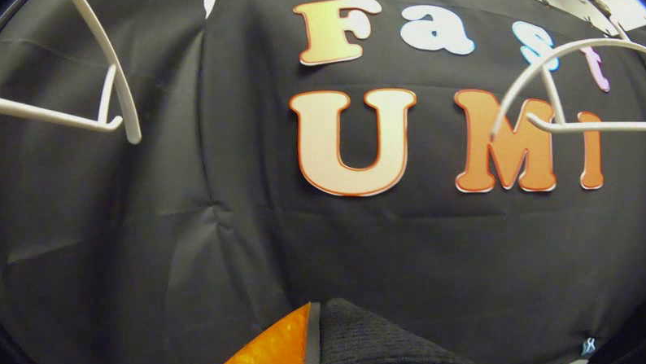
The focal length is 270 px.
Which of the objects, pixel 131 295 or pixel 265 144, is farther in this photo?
pixel 265 144

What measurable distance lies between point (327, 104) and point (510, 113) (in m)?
0.513

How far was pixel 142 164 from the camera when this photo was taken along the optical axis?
0.518 meters

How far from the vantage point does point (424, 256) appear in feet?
2.101

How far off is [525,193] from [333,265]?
593 mm

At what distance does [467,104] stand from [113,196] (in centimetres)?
89.4

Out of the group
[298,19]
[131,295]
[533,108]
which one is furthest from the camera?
[298,19]

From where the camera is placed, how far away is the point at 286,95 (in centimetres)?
70.8

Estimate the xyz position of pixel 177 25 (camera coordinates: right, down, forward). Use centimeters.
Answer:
(-44.6, -54.7, 56.8)

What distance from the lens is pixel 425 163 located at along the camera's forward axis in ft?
2.066

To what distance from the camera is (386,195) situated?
2.172 feet

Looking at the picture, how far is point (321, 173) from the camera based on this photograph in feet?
2.287

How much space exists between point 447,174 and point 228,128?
62.4 cm

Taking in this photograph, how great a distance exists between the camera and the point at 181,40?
0.598 metres

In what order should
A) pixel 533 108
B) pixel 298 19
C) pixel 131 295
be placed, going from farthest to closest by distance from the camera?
pixel 298 19, pixel 533 108, pixel 131 295

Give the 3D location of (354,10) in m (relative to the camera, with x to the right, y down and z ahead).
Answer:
(0.097, -0.609, 0.642)

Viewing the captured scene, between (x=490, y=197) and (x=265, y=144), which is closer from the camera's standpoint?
(x=490, y=197)

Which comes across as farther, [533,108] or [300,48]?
[300,48]

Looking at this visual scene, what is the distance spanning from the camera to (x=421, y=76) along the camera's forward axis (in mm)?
610

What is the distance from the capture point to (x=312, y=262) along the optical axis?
28.89 inches

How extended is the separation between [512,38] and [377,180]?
2.269ft

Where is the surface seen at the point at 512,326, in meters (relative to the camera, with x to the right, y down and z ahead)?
(0.620, 0.533, 0.552)

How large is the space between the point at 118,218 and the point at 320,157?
0.544m
